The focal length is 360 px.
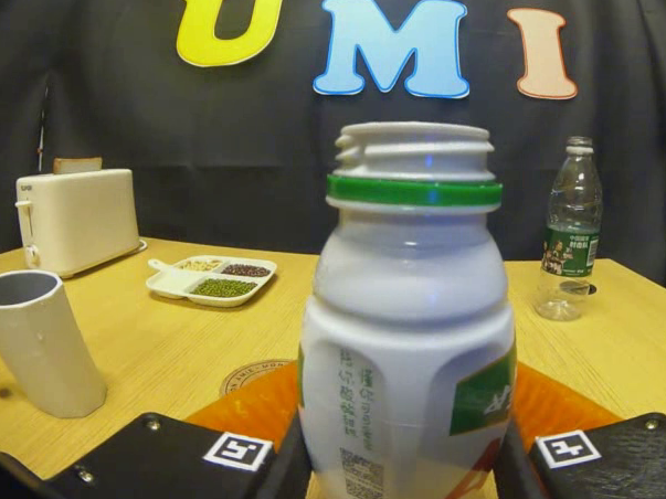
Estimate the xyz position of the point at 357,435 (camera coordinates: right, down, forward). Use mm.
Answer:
(3, 52, 77)

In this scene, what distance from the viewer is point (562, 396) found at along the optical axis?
8.9 centimetres

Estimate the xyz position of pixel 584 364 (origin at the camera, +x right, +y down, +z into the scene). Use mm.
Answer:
(207, 123, 242)

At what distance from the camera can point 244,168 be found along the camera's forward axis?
2.402 feet

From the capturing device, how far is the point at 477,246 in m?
0.074

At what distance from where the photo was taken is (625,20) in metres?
0.501

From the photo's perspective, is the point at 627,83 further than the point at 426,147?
Yes

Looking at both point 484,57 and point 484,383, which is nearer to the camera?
point 484,383

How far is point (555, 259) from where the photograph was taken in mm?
334

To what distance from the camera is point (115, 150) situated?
0.749 metres

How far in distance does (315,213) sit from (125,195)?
14.98 inches

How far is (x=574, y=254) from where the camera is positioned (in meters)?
0.316

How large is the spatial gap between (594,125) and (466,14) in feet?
1.352

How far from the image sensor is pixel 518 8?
560 millimetres

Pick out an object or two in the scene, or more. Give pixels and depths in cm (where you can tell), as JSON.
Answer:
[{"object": "orange coaster", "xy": [559, 407], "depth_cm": 8.4}, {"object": "cup", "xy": [37, 341]}]

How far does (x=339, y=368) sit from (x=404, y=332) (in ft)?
0.058

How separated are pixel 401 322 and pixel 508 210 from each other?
71.9cm

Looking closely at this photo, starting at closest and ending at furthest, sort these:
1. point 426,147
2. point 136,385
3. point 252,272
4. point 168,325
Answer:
point 426,147 < point 136,385 < point 168,325 < point 252,272
